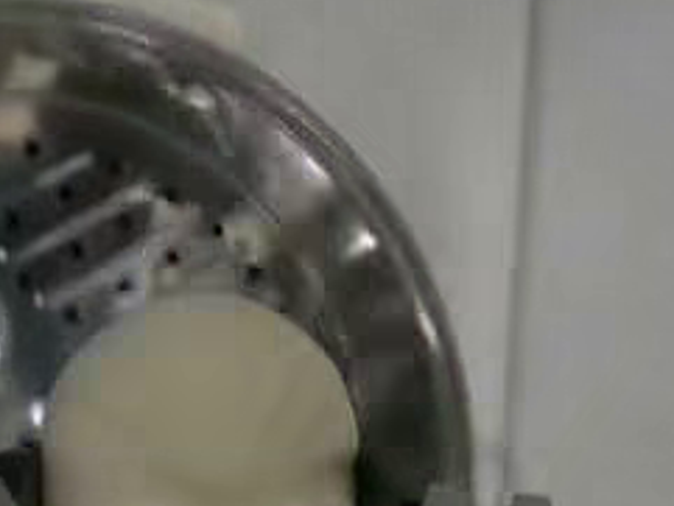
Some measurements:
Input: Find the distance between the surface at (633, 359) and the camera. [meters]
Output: 0.527
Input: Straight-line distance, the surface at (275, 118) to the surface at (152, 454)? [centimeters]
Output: 15.7
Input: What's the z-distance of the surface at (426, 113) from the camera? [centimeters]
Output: 63.5
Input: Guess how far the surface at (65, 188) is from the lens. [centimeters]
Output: 36.3
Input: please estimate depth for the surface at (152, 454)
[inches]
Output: 8.7
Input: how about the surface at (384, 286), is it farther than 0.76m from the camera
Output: no
